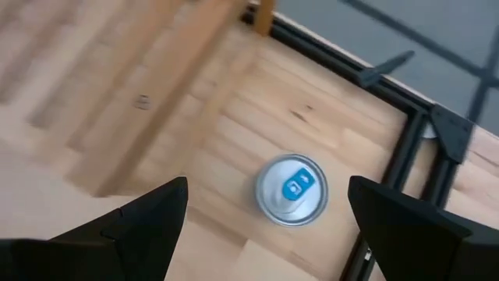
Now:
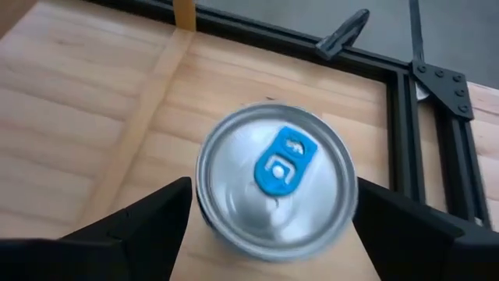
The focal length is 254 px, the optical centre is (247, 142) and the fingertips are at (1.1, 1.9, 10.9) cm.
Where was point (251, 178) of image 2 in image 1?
[280, 189]
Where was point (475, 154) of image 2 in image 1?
[449, 187]
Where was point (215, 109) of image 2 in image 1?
[264, 105]
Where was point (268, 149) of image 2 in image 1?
[292, 177]
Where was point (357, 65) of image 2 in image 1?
[387, 96]
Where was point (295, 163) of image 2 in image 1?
[302, 186]
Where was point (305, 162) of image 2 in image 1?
[307, 187]
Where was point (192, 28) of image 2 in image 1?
[264, 33]
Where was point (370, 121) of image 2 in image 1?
[381, 143]
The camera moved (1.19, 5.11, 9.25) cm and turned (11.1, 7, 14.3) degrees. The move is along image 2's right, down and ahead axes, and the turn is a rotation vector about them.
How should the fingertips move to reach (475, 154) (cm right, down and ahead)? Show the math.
Match in image 1: (449, 187)
Lens distortion: small
Without the rotation = (449, 187) rotated by (-11.1, -7, -14.3) degrees = (419, 187)
Parallax in x = 419 - 475 = -56 px
Pixels from centre = 419 - 247 = 172 px
Depth = (focal length × move right - pixels from centre × move ahead) / parallax = (254 × 1.19 - 172 × 9.25) / (-56) = (302.26 - 1591) / (-56) = -1288.74 / (-56) = 23.0 cm
Right of the camera ≈ 20.9 cm
Down from the camera ≈ 1.1 cm
Offset = (right, down, depth) - fingertips = (20.9, 1.1, 23.0) - (1.1, 1.9, 10.9) = (19.8, -0.8, 12.1) cm
Would the fingertips close on that exact spot? no
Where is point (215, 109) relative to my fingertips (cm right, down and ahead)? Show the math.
Match in image 1: (264, 105)
Lens distortion: small
Without the rotation = (264, 105) rotated by (-11.1, -7, -14.3) degrees = (230, 155)
Parallax in y = 155 - 109 = 46 px
Pixels from centre = 155 - 142 = 13 px
Depth = (focal length × move down - pixels from centre × move ahead) / parallax = (254 × 5.11 - 13 × 9.25) / 46 = (1297.94 - 120.25) / 46 = 1177.69 / 46 = 25.6 cm
Right of the camera = (x - centre x) × depth / focal length = (215 - 247) × 25.6 / 254 = -3.2 cm
Down from the camera = (y - centre y) × depth / focal length = (109 - 142) × 25.6 / 254 = -3.3 cm
Offset = (right, down, depth) - fingertips = (-3.2, -3.3, 25.6) - (1.1, 1.9, 10.9) = (-4.3, -5.2, 14.7) cm
Would the fingertips close on that exact spot? no
